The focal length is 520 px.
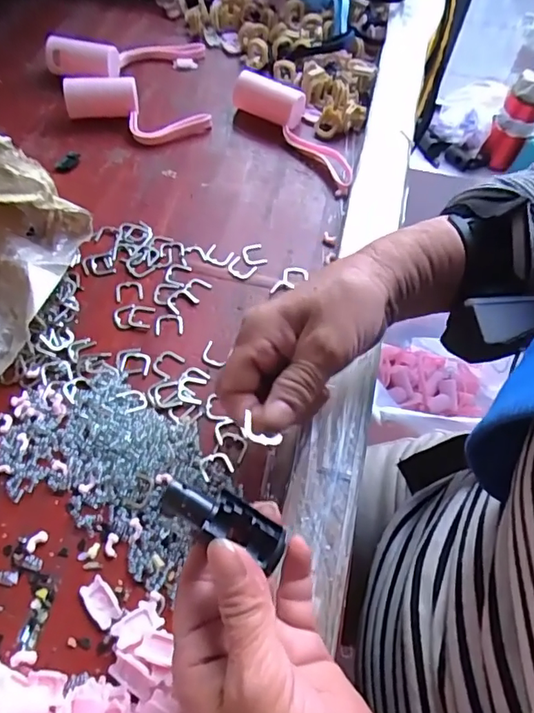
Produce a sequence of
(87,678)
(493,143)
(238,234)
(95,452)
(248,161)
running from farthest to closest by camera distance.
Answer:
(493,143) → (248,161) → (238,234) → (95,452) → (87,678)

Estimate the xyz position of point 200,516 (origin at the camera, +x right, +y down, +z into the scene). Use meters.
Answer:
(-0.027, 0.065, 0.207)

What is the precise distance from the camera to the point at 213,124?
18.98 inches

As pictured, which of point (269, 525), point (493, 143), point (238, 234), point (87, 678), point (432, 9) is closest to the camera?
point (269, 525)

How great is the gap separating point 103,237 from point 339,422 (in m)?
0.236

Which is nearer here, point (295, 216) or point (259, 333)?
point (259, 333)

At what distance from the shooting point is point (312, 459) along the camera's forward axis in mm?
302

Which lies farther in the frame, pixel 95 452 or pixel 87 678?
pixel 95 452

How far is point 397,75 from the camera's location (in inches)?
24.38

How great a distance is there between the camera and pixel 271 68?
0.514 m

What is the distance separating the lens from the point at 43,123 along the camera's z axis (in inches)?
18.45

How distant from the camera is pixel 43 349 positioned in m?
0.342

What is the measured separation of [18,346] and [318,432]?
0.205m

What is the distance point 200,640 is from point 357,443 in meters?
0.149

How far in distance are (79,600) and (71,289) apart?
208 mm

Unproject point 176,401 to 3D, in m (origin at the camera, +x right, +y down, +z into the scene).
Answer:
(-0.059, 0.029, 0.333)

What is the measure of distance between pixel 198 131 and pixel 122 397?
0.274m

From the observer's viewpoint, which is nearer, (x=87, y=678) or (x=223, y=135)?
(x=87, y=678)

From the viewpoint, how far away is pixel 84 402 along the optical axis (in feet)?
1.066

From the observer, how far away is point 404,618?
0.270m

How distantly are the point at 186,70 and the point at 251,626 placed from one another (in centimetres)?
52.7

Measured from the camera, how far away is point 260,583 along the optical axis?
0.191m

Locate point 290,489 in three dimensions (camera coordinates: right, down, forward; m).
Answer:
(0.013, 0.076, 0.293)
